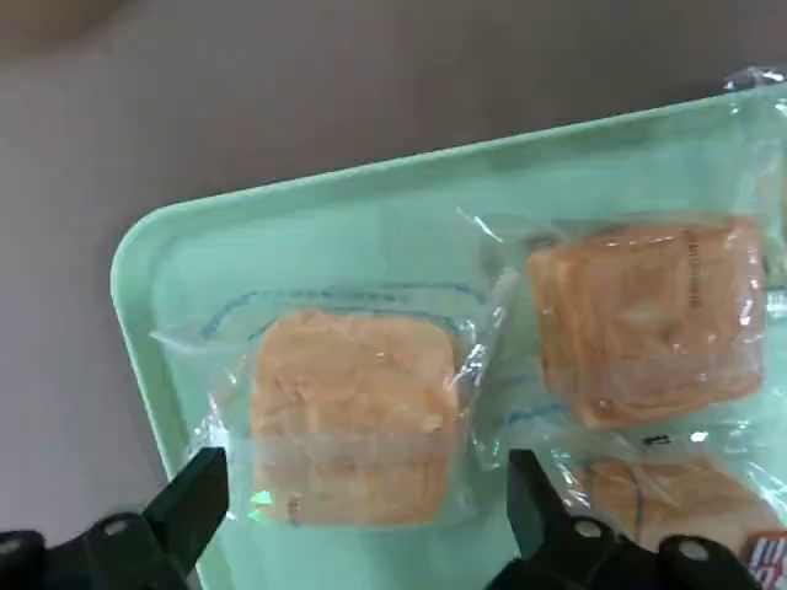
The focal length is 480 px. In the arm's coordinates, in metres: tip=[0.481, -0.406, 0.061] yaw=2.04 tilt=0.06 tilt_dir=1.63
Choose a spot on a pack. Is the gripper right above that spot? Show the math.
Pack: at (351, 418)
Going straight down, the gripper lands at: (370, 434)
Error right in the image ≈ -0.007 m
Error up in the image ≈ 0.006 m
Image right, in the arm's axes = (cos(yaw), sin(yaw)) = (cos(2.04), sin(2.04)) = (-0.452, 0.892)
Image up, in the arm's axes = (-sin(yaw), cos(yaw)) = (-0.892, -0.452)
Move = error right · image right + error up · image up = -0.007 · (-0.452, 0.892) + 0.006 · (-0.892, -0.452) = (-0.002, -0.009) m
Target = tip + move = (0.481, -0.406) + (-0.002, -0.009) = (0.479, -0.415) m
Distance to move = √((-0.002)² + (-0.009)²) = 0.009 m
Lined up (within 0.02 m)? 0.009 < 0.02, so yes
